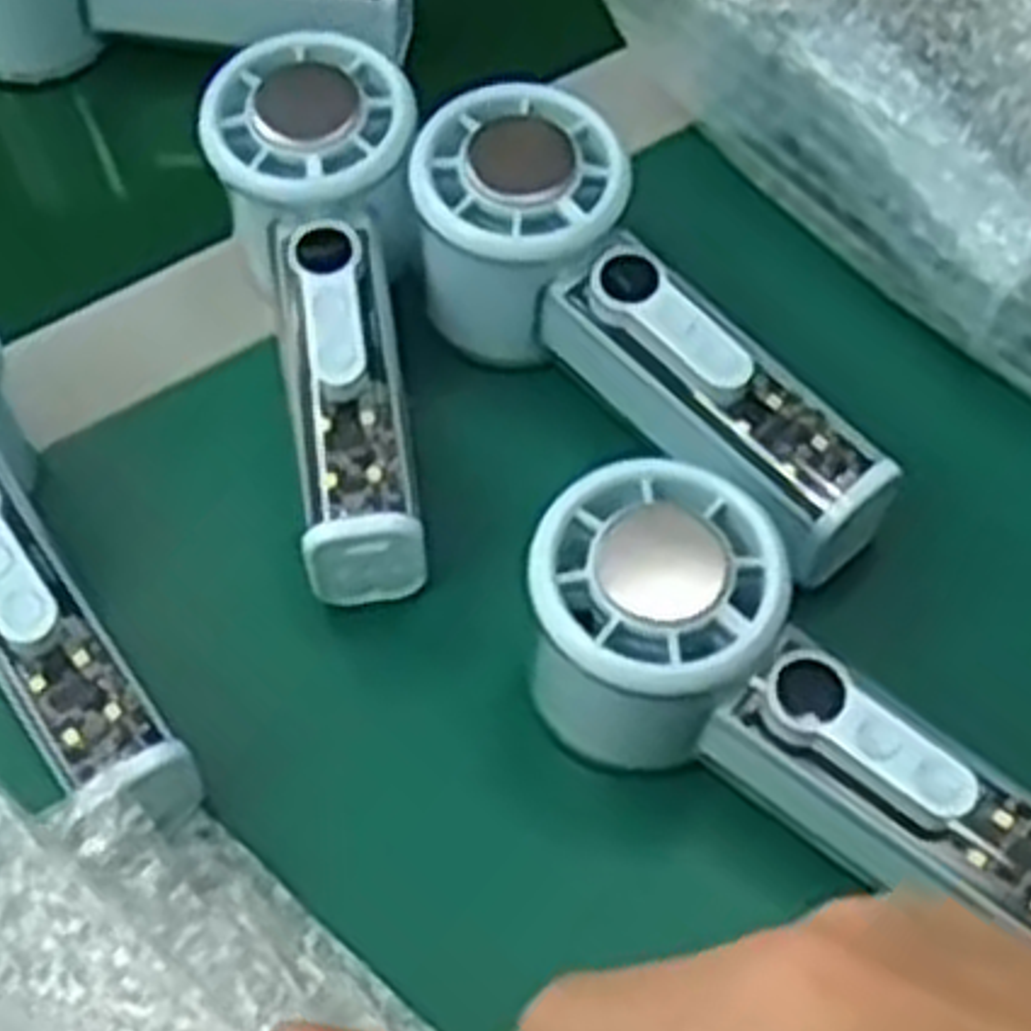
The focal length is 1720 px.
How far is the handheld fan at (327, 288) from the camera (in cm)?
46.0
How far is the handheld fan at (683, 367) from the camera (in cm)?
44.6
